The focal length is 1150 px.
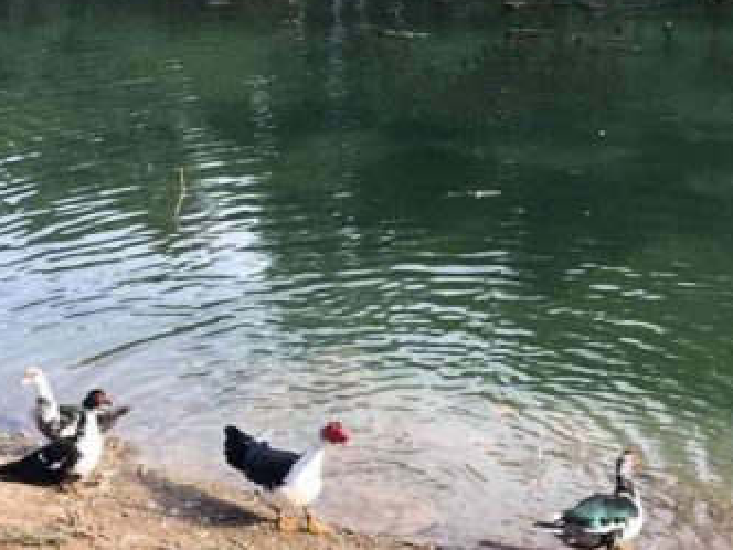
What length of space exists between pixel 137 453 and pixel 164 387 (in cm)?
119

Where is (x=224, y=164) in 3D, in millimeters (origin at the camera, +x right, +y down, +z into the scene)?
(-2071, -1602, 16839)

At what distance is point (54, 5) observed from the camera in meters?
27.7

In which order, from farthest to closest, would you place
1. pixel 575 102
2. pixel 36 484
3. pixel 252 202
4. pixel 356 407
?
pixel 575 102 → pixel 252 202 → pixel 356 407 → pixel 36 484

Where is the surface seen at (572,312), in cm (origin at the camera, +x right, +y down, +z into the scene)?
(216, 39, 1199)

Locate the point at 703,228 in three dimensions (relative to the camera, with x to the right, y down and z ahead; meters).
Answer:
(4.09, -0.56, 13.93)

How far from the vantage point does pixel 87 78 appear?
2167cm

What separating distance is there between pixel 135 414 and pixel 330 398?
1.77m

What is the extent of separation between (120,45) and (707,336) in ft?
52.8

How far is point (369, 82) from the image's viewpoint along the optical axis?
20924mm

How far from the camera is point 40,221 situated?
49.2ft

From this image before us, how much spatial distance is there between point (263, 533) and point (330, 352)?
142 inches

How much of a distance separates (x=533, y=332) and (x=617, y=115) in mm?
7919

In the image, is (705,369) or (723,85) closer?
(705,369)

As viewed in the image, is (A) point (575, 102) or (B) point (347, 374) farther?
(A) point (575, 102)

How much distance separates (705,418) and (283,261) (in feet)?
18.0

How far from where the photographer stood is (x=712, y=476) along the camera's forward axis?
29.9 ft

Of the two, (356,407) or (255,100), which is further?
(255,100)

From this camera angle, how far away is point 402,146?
17.4m

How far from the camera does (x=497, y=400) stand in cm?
1026

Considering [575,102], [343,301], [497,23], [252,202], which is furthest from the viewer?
[497,23]

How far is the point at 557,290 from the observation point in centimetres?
1252

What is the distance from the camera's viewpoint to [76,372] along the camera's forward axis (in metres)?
11.2
